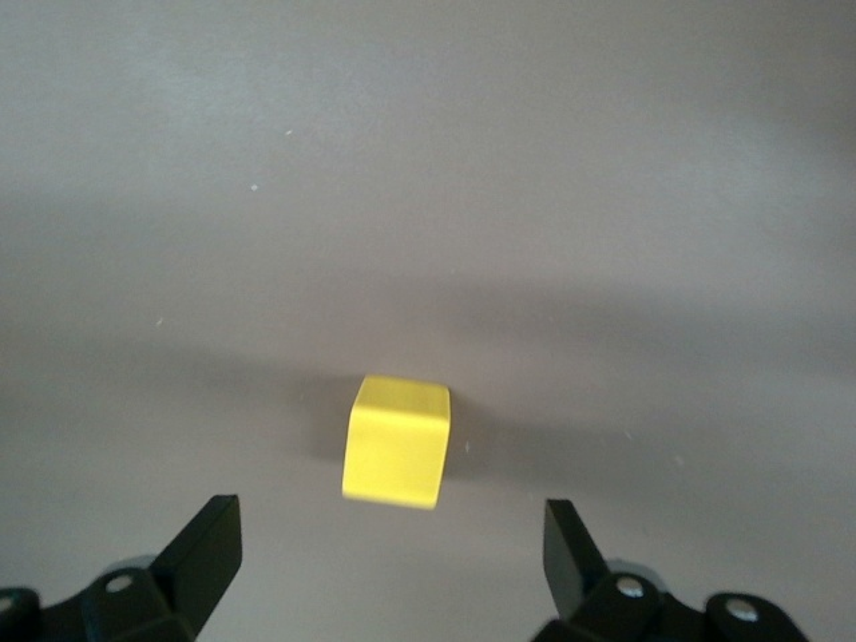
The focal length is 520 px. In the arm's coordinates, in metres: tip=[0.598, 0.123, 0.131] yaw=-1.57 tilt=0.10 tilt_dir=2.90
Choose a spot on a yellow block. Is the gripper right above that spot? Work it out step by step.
Yellow block: pixel (399, 424)
Spot straight below the gripper: (415, 379)
Error right in the picture ~ -0.007 m
Error up in the picture ~ -0.010 m
Picture right, in the arm's axes = (cos(yaw), sin(yaw)) = (cos(-1.57), sin(-1.57)) = (0.001, -1.000)
Picture up, in the arm's axes = (-sin(yaw), cos(yaw)) = (1.000, 0.001)
Move = error right * picture right + error up * picture up = -0.007 * (0.001, -1.000) + (-0.010) * (1.000, 0.001) = (-0.010, 0.007) m
Target = tip + move = (0.598, 0.123) + (-0.010, 0.007) = (0.588, 0.130) m
Length of the move = sqrt((-0.010)**2 + 0.007**2) = 0.012 m
Lined up (within 0.02 m)? 0.012 < 0.02, so yes
